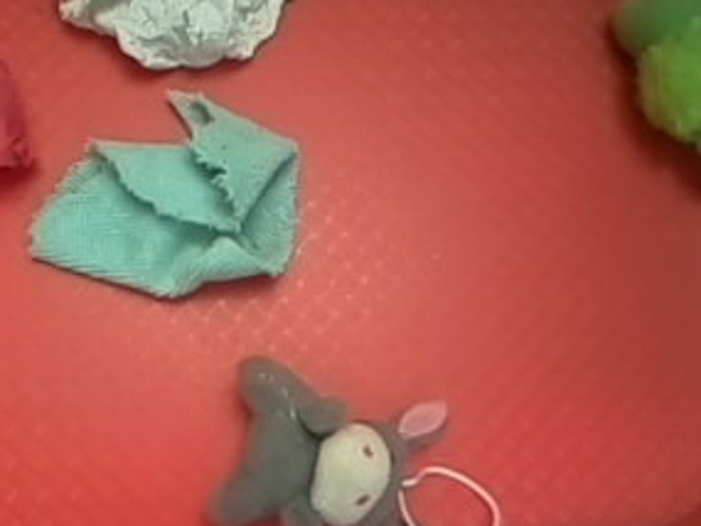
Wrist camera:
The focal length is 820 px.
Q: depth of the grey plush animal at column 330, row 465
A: approximately 24.1cm
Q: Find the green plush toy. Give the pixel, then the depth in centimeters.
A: column 694, row 70, 29.6cm
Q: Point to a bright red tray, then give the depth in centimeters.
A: column 539, row 399, 28.8cm
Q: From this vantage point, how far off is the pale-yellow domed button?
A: I can't find the pale-yellow domed button in this picture.
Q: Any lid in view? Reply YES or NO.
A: NO
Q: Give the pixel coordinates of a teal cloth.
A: column 175, row 202
